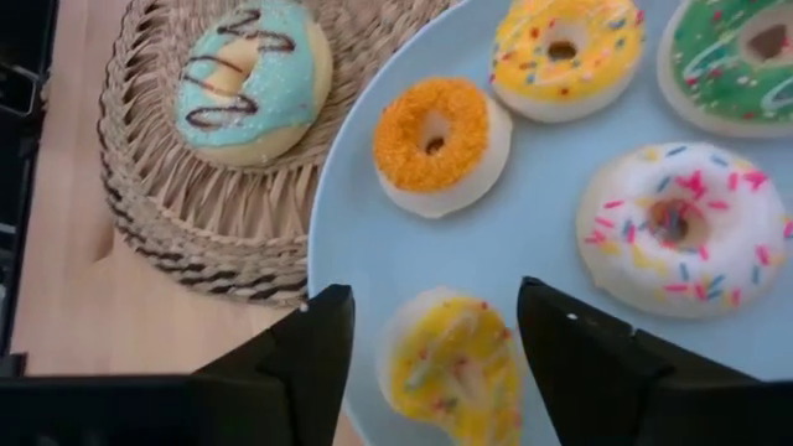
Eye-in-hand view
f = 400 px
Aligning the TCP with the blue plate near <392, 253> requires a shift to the left.
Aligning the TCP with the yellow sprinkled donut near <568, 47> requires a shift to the right.
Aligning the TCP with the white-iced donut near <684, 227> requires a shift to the right.
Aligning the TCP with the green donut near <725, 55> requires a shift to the right.
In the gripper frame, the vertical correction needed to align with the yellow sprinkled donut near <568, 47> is 6.4 centimetres up.
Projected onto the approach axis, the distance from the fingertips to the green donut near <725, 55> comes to 1.4 centimetres.
